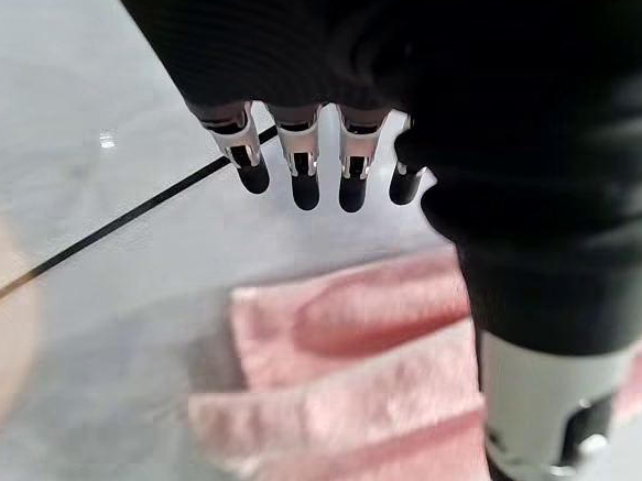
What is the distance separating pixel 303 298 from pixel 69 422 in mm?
256

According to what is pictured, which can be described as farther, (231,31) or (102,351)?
(102,351)

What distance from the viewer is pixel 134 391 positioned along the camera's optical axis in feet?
1.041

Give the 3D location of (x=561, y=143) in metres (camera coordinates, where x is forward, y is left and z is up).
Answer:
(0.052, -0.036, 0.015)

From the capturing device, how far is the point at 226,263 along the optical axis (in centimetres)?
27.4

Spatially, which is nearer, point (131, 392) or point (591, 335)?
point (591, 335)

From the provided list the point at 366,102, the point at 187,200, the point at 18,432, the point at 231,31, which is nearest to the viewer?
the point at 231,31

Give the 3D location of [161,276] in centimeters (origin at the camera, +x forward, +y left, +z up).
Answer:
(27.3, 12.4, -2.9)

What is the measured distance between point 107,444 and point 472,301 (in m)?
0.405

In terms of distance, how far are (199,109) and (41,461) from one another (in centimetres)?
43.0

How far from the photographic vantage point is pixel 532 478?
0.307 ft

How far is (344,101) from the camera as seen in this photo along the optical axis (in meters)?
0.089

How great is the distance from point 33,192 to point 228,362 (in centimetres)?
19.5

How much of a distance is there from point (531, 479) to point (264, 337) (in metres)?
0.219

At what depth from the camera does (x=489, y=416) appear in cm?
9.4

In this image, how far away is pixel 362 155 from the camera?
0.150m

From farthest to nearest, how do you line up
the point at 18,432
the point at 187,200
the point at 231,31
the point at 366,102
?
the point at 18,432 → the point at 187,200 → the point at 366,102 → the point at 231,31

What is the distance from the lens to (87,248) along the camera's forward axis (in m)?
0.257

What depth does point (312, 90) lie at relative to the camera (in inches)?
3.26

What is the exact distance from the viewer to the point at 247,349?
292 mm

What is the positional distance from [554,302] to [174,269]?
0.260 metres

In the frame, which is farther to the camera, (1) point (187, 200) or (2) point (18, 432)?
(2) point (18, 432)

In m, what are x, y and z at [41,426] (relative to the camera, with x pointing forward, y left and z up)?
(0.323, 0.260, -0.173)
